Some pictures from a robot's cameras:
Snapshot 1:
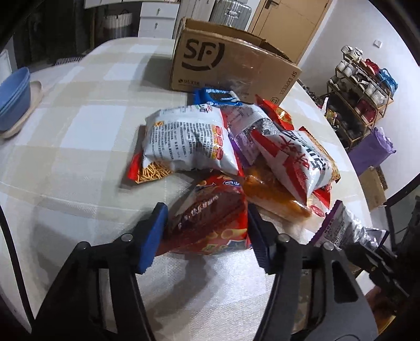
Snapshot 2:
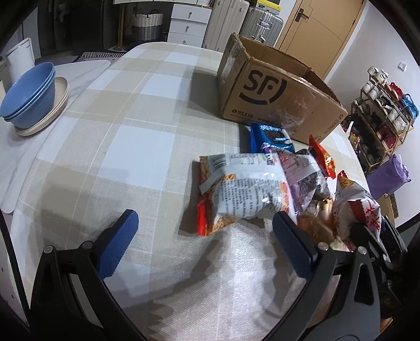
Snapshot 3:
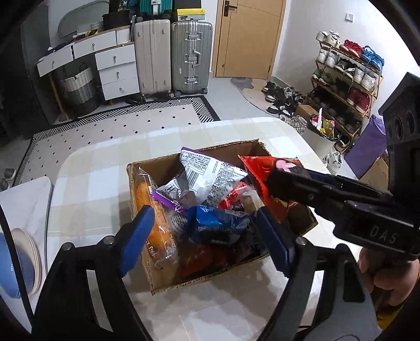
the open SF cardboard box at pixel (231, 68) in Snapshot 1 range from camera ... 23 centimetres.
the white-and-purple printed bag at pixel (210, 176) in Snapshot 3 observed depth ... 21 centimetres.
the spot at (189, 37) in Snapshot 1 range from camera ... 18 centimetres.
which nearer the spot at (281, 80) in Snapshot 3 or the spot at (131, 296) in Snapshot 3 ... The spot at (131, 296) in Snapshot 3.
